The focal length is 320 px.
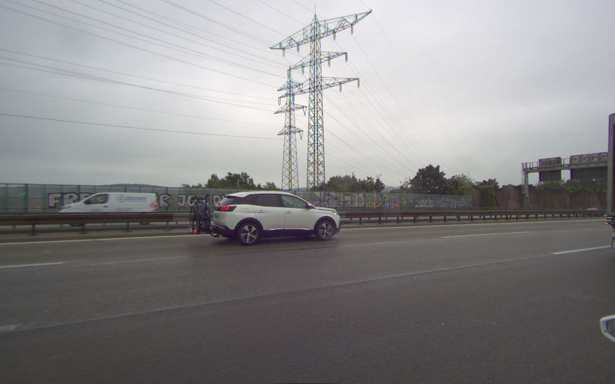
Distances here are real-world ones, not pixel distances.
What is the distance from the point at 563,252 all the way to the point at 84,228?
50.9 ft

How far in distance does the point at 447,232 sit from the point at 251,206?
8484mm

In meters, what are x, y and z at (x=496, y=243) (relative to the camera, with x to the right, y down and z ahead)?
(6.07, 1.54, 10.27)

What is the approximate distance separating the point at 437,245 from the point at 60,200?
30045 millimetres

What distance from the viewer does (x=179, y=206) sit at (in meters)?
8.49

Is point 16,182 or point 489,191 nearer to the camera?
point 16,182

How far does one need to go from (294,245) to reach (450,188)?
5161 centimetres

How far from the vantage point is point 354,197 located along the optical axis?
41.2 meters

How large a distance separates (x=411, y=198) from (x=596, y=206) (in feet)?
126

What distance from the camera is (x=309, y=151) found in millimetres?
65499

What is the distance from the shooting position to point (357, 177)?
51.3m

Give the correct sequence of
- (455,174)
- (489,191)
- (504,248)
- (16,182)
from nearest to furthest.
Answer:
(504,248), (16,182), (489,191), (455,174)

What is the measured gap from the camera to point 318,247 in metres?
8.99

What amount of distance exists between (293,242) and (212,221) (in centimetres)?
261

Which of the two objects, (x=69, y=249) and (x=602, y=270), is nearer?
(x=602, y=270)

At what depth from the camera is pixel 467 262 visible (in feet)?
24.0

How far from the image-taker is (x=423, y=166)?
185 ft

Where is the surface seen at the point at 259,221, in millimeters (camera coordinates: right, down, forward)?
(-1511, 789, 9429)

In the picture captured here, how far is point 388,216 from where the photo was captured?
739 inches

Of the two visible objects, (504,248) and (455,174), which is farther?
(455,174)

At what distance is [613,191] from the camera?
8.39 m

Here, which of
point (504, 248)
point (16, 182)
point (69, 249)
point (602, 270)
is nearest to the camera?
point (602, 270)

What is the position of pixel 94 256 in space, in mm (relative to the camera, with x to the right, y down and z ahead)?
(-5064, 1406, 7412)
